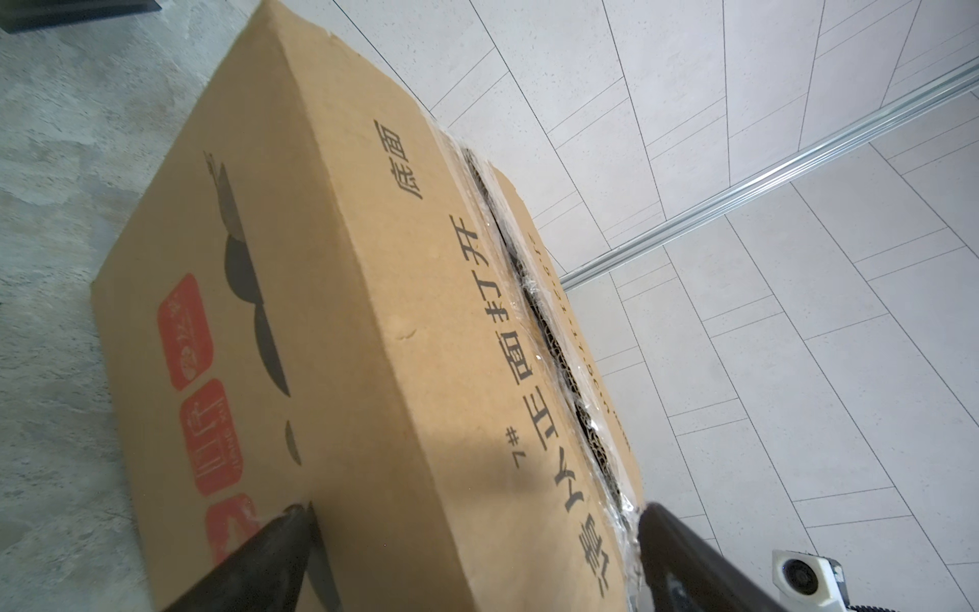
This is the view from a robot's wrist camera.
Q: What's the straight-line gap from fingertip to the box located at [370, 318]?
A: Approximately 5.9 cm
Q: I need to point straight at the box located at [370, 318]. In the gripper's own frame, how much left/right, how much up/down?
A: 2.5 cm left / 5.1 cm up
